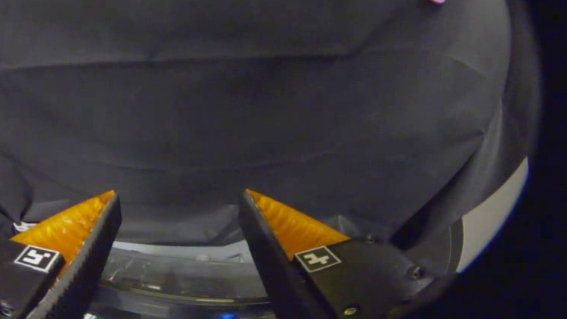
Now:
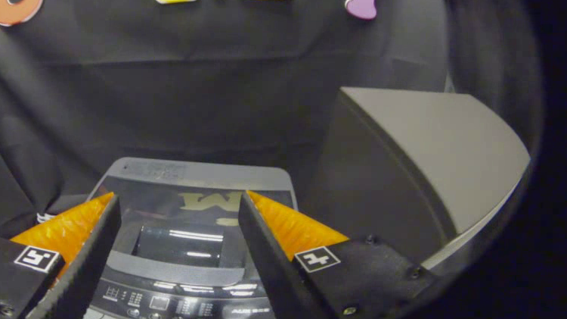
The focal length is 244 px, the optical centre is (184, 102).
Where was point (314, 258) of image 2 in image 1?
on the gripper
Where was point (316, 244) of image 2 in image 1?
on the gripper
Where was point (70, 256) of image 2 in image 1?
on the gripper
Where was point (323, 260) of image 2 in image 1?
on the gripper
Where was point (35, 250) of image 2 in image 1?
on the gripper
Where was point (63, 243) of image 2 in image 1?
on the gripper
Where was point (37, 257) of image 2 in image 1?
on the gripper
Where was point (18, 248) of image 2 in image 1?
on the gripper
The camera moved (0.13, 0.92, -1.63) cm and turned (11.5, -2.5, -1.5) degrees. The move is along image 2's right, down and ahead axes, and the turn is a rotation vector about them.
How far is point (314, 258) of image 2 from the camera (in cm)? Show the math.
Match in image 1: it moves with the camera, so can't triangulate
Depth by eye ≈ 6.2 cm
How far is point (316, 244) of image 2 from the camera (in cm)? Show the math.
Match in image 1: it moves with the camera, so can't triangulate
Depth by eye ≈ 7.7 cm
